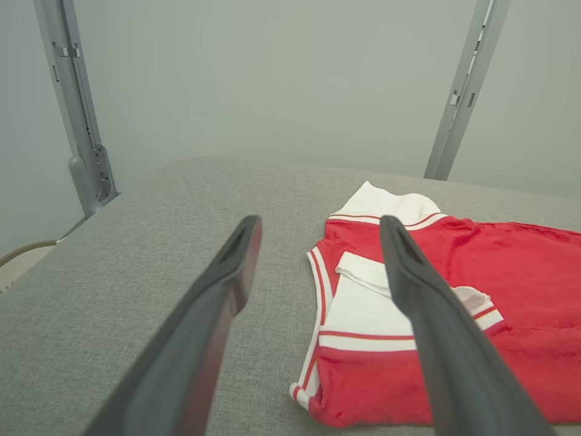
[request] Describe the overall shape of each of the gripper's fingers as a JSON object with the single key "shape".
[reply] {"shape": "long and tapered, with a rounded tip"}
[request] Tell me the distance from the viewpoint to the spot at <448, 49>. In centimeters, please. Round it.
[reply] 66
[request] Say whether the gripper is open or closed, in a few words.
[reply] The gripper is open.
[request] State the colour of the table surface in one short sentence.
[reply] The table surface is grey.
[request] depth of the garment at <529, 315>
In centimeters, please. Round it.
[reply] 26
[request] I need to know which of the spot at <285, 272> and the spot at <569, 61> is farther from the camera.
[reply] spot at <569, 61>
